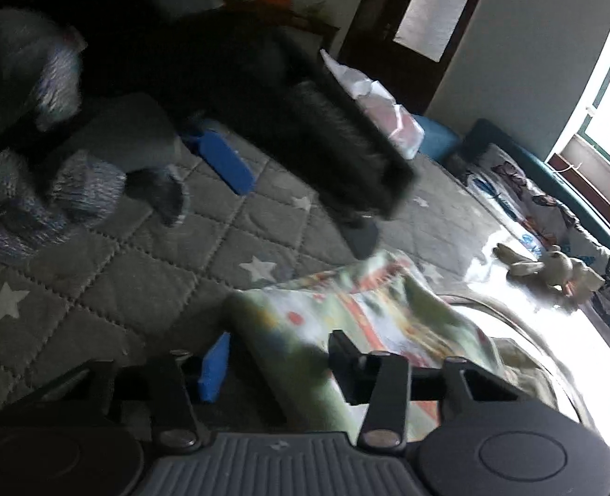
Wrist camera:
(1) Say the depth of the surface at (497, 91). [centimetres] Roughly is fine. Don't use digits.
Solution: one hundred fifty-eight centimetres
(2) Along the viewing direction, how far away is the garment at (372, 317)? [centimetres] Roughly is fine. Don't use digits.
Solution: twenty-one centimetres
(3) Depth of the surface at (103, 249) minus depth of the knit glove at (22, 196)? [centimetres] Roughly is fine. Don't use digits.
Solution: eleven centimetres
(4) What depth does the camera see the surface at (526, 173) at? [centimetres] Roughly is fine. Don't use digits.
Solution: one hundred forty-five centimetres
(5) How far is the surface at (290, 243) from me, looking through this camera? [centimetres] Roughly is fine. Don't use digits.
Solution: twenty-six centimetres
